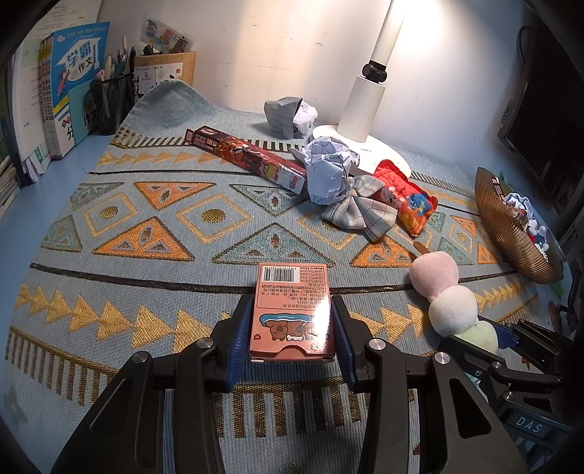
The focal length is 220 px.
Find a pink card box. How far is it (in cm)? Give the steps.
Pixel: (292, 310)
Edge pixels: (252, 312), (331, 312)
Span in pixels = 331 − 252 = 79 px
Actual span ≈ 4.0 cm
Depth = focal length × actual span ÷ span in pixels = 220 × 4.0 ÷ 79 = 11.1 cm
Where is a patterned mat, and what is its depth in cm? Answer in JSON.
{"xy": [145, 233], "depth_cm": 14.7}
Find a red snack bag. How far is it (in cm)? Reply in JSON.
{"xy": [405, 198], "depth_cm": 21.1}
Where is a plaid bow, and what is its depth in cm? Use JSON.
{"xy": [361, 211], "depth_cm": 19.2}
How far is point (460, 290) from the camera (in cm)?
13.2
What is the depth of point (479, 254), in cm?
22.9
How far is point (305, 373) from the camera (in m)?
0.110
